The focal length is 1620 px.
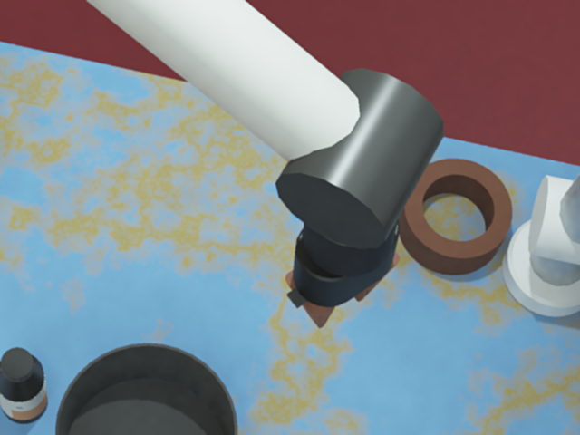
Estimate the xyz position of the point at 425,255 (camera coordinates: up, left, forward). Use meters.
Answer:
(-0.039, -0.141, 1.683)

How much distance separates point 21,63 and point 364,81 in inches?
27.68

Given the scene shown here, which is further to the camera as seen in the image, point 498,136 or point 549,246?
point 498,136

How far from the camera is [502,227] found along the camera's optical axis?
168.1cm

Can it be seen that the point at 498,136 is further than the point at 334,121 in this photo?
Yes

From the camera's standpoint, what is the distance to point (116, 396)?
5.304 feet

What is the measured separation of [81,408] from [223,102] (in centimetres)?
57.3

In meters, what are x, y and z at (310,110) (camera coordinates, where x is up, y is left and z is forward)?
(0.074, -0.014, 1.119)

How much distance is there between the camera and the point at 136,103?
1754mm

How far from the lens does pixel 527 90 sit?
286.5cm

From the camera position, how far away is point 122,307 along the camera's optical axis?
165.9cm

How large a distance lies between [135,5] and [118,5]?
0.040ft

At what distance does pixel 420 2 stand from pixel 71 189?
1.346 m

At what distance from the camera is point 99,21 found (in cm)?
284.3

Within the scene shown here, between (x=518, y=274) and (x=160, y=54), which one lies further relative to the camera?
(x=518, y=274)

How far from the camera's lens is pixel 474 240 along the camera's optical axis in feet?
5.486

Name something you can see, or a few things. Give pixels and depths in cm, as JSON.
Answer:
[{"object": "bottle", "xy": [22, 386], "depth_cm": 151.3}]

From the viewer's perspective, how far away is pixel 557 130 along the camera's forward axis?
2.839m
